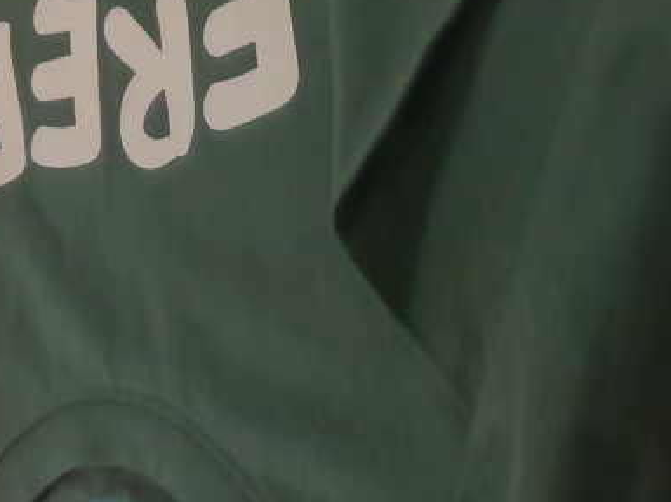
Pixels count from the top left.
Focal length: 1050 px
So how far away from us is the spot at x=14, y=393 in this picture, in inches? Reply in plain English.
From the lens, the spot at x=14, y=393 is about 13.5 inches away.
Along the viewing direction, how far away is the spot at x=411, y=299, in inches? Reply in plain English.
The camera sees the spot at x=411, y=299 at a depth of 9.5 inches.
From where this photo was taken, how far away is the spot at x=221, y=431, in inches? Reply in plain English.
The distance between the lens and the spot at x=221, y=431 is 11.0 inches.
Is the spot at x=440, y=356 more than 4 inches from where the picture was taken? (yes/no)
yes
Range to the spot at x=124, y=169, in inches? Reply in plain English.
In camera coordinates, the spot at x=124, y=169 has a depth of 12.2 inches.
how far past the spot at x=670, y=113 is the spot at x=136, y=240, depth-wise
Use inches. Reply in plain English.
Taking the spot at x=670, y=113 as the reference, the spot at x=136, y=240 is farther away by 4.4 inches.
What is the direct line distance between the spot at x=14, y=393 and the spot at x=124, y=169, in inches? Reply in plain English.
The segment joining the spot at x=14, y=393 and the spot at x=124, y=169 has a length of 3.4 inches.
